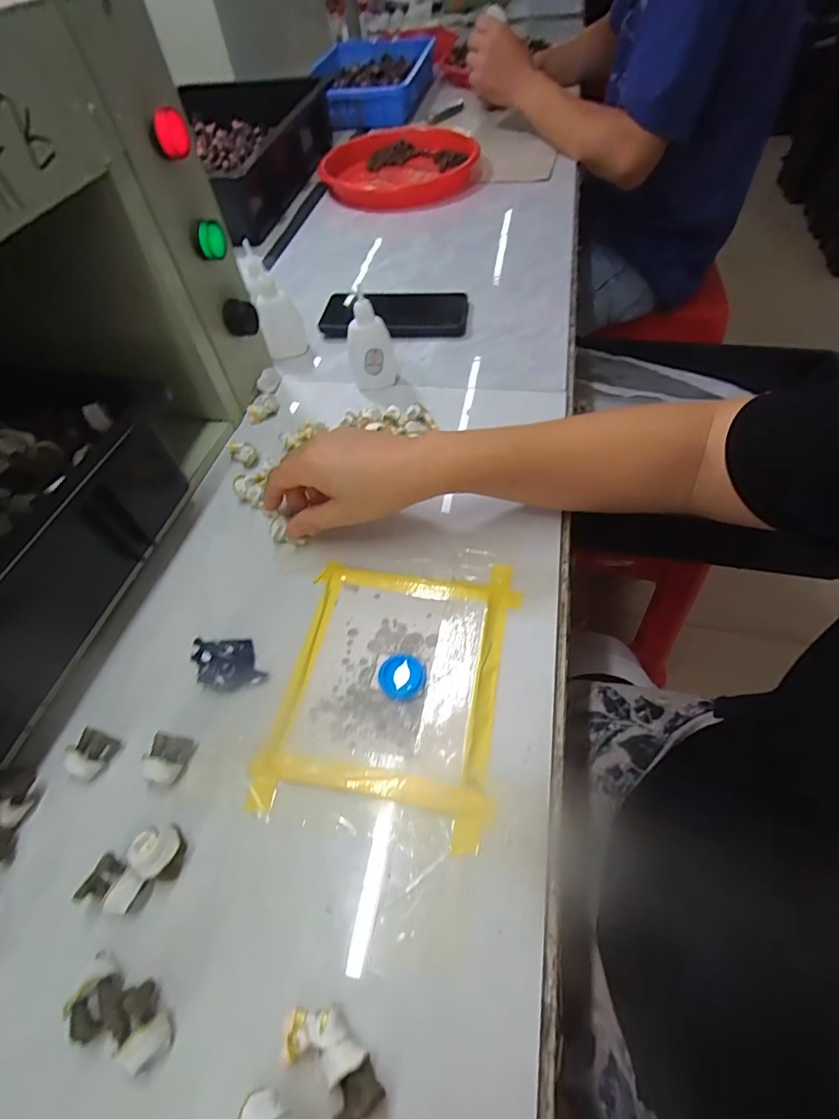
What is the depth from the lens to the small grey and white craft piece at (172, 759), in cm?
29.4
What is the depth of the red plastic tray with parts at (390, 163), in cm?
80.3
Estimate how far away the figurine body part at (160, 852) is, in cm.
26.3
